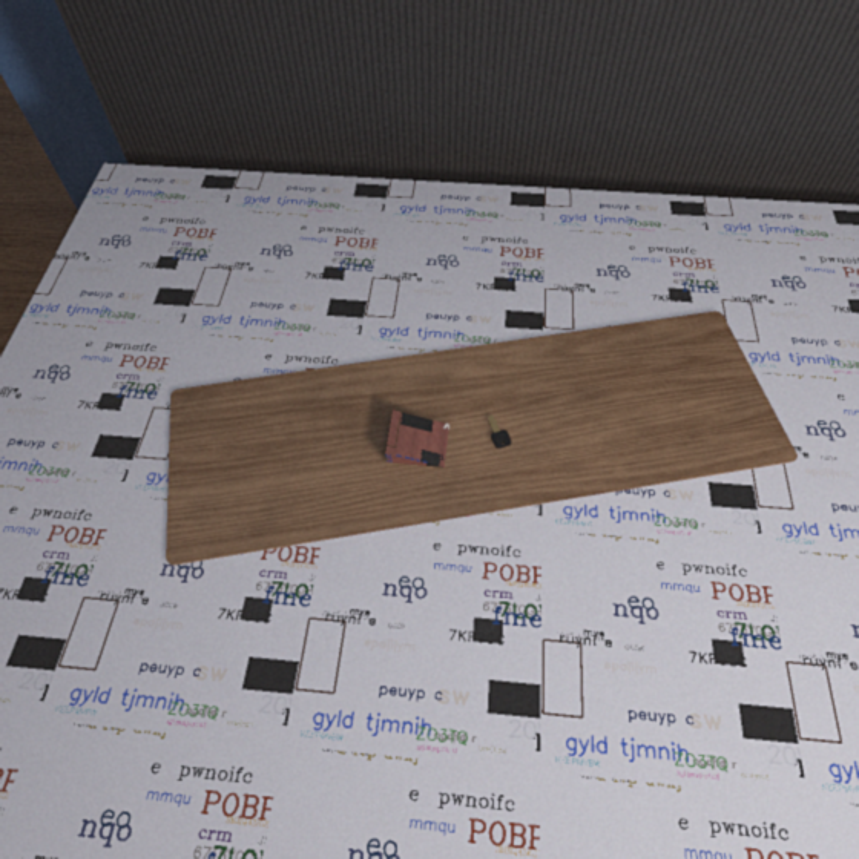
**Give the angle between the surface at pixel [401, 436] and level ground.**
17 degrees.

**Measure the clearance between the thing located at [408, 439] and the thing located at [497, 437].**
1.8 in.

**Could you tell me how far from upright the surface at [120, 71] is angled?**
0 degrees.

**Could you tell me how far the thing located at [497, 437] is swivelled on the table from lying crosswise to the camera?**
71 degrees.

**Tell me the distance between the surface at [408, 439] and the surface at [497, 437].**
4.0 in.

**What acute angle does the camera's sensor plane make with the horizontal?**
32 degrees.

